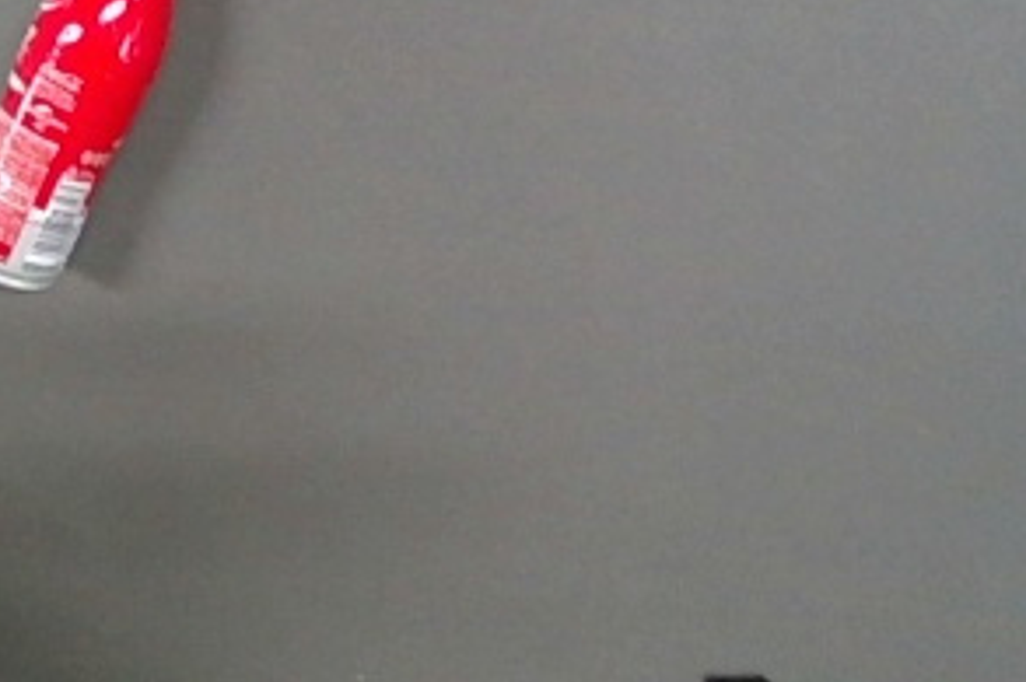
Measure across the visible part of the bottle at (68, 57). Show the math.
Real size ≈ 5.1 cm
Edges: (25, 37), (146, 93)
Size in the image = sqrt((146 - 25)^2 + (93 - 37)^2) = 133 px
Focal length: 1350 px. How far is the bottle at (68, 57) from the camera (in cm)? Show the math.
Distance = focal length * real size / size in the image = 1350 * 5.1 / 133 = 51.8 cm
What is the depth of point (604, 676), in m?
0.61
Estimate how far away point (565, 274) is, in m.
0.57
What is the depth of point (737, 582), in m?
0.60
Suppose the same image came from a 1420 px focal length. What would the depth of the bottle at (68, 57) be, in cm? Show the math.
Distance = focal length * real size / size in the image = 1420 * 5.1 / 133 = 54.5 cm
